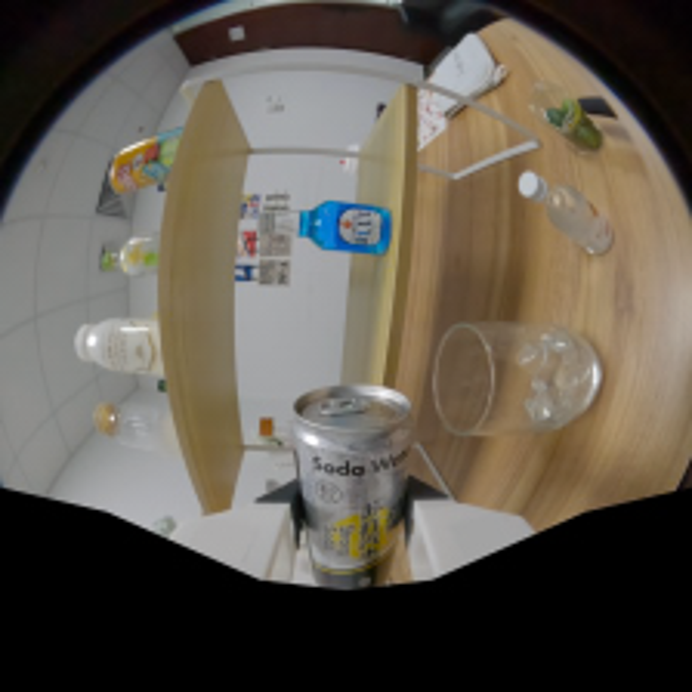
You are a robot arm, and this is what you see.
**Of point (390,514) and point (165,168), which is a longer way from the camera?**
point (165,168)

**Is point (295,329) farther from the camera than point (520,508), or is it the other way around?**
point (295,329)

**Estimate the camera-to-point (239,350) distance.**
2.020 m

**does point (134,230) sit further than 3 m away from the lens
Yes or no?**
no

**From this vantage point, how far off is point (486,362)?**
0.171 m

